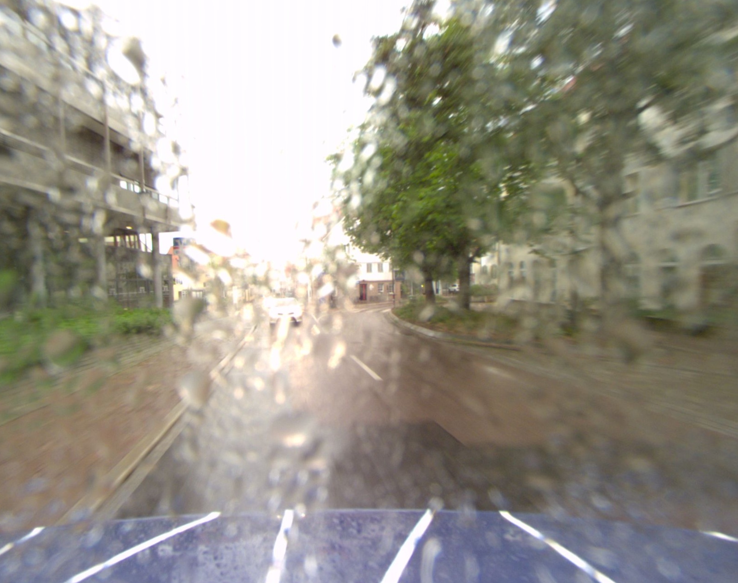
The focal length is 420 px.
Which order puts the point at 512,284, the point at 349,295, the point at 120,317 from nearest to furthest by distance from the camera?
the point at 120,317
the point at 512,284
the point at 349,295

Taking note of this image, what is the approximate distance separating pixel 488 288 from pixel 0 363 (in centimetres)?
3904

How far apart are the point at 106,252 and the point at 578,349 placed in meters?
20.8

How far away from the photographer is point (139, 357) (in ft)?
32.1

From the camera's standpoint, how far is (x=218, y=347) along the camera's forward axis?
1289cm

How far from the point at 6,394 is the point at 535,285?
2625 centimetres

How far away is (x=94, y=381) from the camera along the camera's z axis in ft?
23.3

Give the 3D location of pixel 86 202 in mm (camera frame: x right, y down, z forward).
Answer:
(-10284, -3256, 13528)

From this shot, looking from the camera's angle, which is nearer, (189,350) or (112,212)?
(189,350)

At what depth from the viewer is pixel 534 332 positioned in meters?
11.5

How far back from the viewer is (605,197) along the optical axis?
32.9 feet

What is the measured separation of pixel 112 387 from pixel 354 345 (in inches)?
275

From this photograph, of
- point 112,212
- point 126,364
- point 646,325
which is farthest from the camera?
point 112,212

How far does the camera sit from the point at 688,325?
12.6m

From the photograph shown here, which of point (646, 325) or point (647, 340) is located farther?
point (646, 325)

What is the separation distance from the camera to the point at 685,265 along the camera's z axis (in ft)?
53.7

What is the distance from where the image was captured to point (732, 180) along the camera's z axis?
48.3ft

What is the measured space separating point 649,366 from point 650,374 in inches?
20.9

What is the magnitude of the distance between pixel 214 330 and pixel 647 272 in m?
17.4

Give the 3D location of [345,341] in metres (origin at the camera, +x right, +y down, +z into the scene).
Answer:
(-0.90, 1.58, 13.21)

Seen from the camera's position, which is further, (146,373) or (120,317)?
(120,317)

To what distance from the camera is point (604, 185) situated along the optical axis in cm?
985

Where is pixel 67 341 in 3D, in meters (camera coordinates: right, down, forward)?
(-5.85, 0.95, 7.09)
